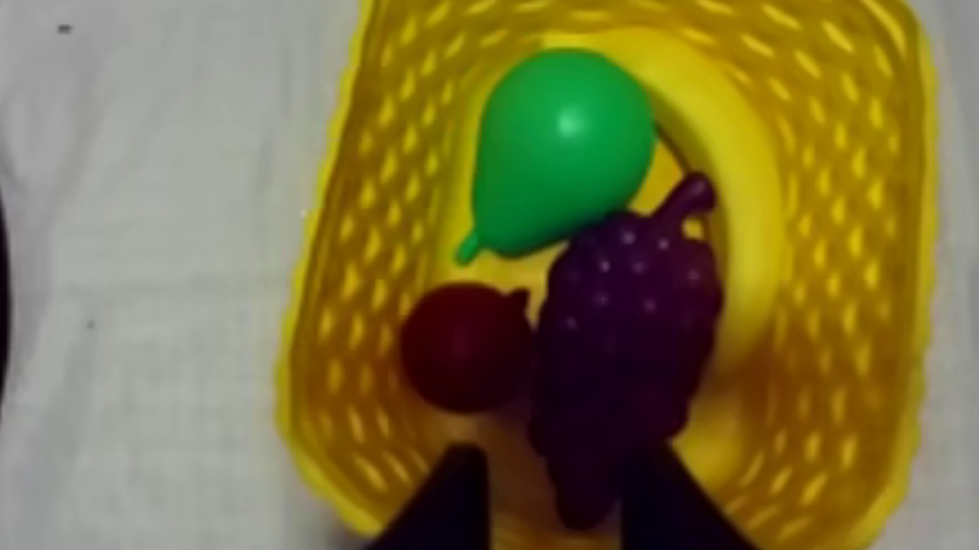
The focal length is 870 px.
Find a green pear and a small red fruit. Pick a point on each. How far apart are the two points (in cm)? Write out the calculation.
Green pear: pixel (558, 149), depth ≈ 28.9 cm
Small red fruit: pixel (465, 349), depth ≈ 28.6 cm
Difference across the image ≈ 7.4 cm
Depth difference = 28.9 − 28.6 = 0.3 cm
Straight-line distance = √(difference across the image² + depth difference²) = √(7.4² + 0.3²) = 7.4 cm
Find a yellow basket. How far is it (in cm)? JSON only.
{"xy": [866, 34], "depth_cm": 27.9}
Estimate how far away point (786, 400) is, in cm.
30.9
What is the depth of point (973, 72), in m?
0.36
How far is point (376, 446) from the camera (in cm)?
25.7
